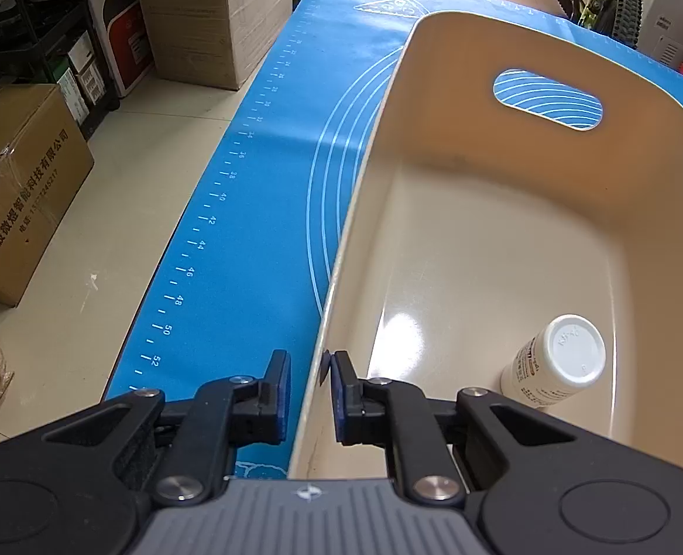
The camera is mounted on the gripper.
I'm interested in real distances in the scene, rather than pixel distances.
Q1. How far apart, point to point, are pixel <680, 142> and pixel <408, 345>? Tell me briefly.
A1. They're about 0.222 m apart.

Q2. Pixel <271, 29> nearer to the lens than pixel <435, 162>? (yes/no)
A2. no

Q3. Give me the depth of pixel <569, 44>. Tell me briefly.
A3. The depth is 0.213 m.

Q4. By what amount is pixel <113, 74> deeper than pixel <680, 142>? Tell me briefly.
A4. Just about 0.655 m.

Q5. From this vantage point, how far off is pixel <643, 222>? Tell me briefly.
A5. Depth: 0.252 m.

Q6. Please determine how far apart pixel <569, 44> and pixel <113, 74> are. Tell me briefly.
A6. Roughly 1.007 m in a straight line.

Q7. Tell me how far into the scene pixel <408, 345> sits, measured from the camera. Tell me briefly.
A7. Maybe 0.241 m.

